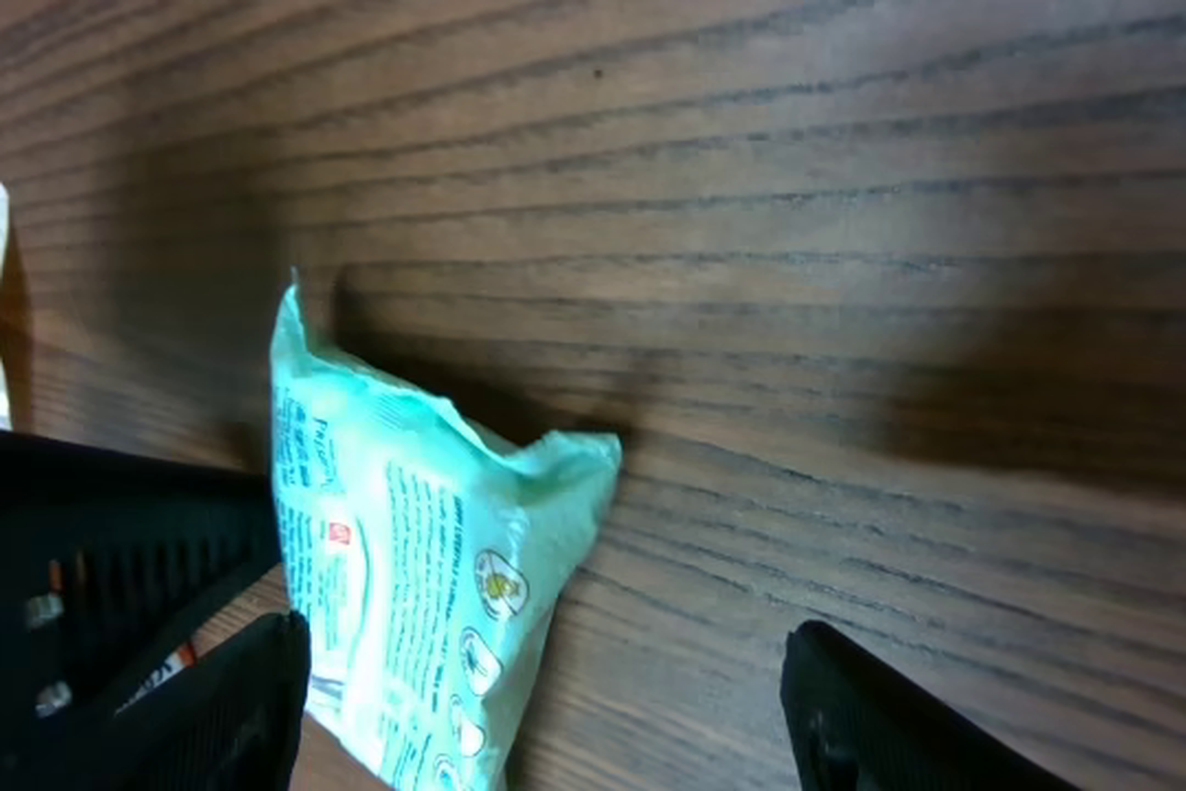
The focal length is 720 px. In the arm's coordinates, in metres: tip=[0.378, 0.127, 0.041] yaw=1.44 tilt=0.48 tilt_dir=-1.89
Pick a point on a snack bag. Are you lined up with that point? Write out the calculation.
Snack bag: pixel (438, 519)
Where the gripper would land: (669, 499)
Offset right in the picture ≈ -0.035 m
Offset up in the picture ≈ -0.002 m
Picture right, in the arm's axes = (cos(yaw), sin(yaw)) = (cos(1.44), sin(1.44)) = (0.130, 0.991)
Picture up, in the arm's axes = (-sin(yaw), cos(yaw)) = (-0.991, 0.130)
Move = offset right × picture right + offset up × picture up = -0.035 × (0.130, 0.991) + (-0.002) × (-0.991, 0.130) = (-0.003, -0.035) m
Goal = tip + move = (0.378, 0.127) + (-0.003, -0.035) = (0.375, 0.092) m
Length of the move = √((-0.003)² + (-0.035)²) = 0.035 m
Lined up (within 0.02 m)? 0.035 ≥ 0.02, so no
